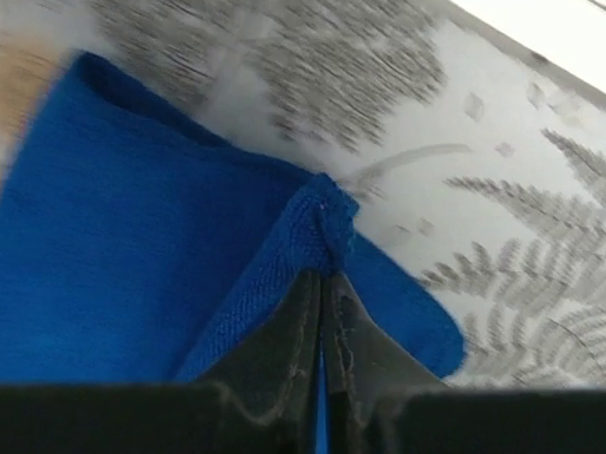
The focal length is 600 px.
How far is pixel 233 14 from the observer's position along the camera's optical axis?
0.150 m

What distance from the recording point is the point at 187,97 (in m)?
0.162

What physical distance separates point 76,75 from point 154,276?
60 mm

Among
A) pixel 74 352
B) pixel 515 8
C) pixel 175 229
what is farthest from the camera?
pixel 74 352

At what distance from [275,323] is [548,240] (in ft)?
0.321

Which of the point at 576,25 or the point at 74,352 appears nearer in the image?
the point at 576,25

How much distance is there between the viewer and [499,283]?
177 millimetres

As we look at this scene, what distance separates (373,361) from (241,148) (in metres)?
0.093

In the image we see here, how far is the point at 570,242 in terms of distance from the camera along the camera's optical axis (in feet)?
0.552

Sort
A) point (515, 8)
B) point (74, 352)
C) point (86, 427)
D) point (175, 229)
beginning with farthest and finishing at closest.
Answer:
point (74, 352), point (175, 229), point (515, 8), point (86, 427)

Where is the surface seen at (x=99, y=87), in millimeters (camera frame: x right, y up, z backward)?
(-54, 37, -161)

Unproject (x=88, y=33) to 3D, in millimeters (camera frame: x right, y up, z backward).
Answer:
(-56, 50, -157)

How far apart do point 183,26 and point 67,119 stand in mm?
42

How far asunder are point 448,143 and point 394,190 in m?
0.020

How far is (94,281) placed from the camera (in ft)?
0.603

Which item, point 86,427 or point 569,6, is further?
point 569,6

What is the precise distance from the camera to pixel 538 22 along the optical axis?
0.153 meters

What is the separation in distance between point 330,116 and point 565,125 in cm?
6.1

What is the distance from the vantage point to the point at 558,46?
0.512ft

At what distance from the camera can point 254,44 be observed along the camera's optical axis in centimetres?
15.3

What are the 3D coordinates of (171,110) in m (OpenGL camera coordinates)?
(-0.035, 0.032, -0.162)

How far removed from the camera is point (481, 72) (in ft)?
0.490

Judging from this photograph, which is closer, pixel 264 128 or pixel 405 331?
pixel 264 128
